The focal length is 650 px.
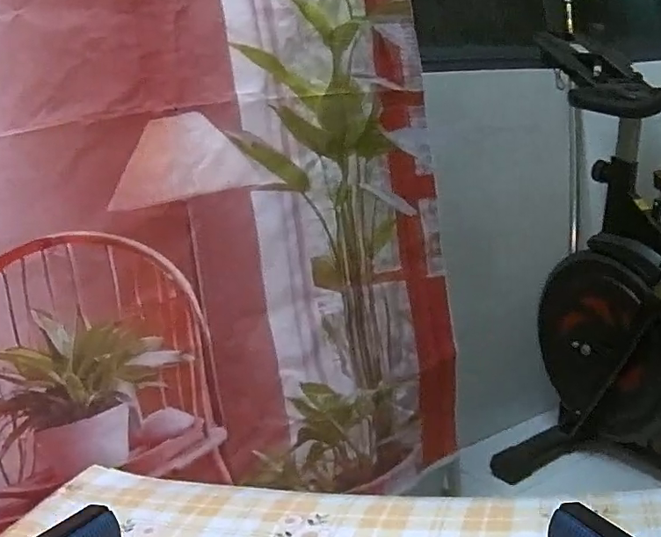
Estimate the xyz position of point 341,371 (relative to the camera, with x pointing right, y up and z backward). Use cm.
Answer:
(1.8, -17.4, -110.4)

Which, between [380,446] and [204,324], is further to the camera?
[380,446]

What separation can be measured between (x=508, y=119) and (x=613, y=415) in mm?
802

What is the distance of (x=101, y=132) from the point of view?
825 millimetres

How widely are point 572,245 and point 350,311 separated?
91.8cm

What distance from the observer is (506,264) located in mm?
1700

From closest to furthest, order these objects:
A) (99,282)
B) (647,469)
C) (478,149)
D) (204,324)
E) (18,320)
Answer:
(18,320) < (99,282) < (204,324) < (647,469) < (478,149)

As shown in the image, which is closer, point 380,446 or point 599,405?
point 380,446

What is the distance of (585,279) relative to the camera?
145.5 cm

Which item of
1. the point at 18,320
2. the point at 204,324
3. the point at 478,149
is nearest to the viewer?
the point at 18,320

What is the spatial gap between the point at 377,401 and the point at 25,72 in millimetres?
792

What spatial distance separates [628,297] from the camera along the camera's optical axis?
1.329 metres

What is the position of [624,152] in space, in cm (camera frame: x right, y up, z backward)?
(63.3, 26.7, -131.2)

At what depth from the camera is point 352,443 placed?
1123 mm

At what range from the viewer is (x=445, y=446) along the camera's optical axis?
1.275 meters

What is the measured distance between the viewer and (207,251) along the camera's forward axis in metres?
0.940

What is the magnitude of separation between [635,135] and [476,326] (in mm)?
657

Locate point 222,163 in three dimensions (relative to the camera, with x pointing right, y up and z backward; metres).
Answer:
(-0.156, 0.154, -0.942)

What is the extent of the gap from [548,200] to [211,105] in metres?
1.117

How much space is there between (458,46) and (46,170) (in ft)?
4.211

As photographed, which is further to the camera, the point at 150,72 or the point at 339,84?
the point at 339,84

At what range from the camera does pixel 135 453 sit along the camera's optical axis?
88.6 centimetres

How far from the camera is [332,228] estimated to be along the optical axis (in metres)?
1.073
